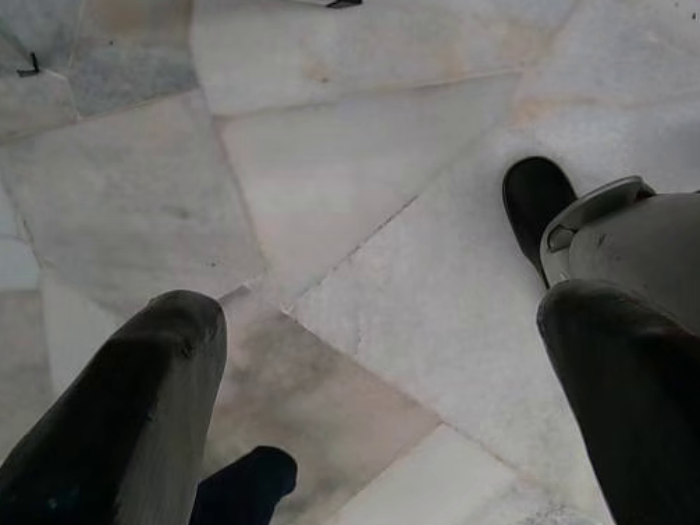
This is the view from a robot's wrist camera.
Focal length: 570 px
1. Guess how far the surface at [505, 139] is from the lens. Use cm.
It's 59.1 cm away.
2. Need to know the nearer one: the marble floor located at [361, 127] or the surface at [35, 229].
Pretty sure it's the marble floor located at [361, 127].
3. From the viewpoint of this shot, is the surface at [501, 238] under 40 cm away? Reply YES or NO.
NO
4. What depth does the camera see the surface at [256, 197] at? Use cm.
The surface at [256, 197] sits about 64.9 cm away.
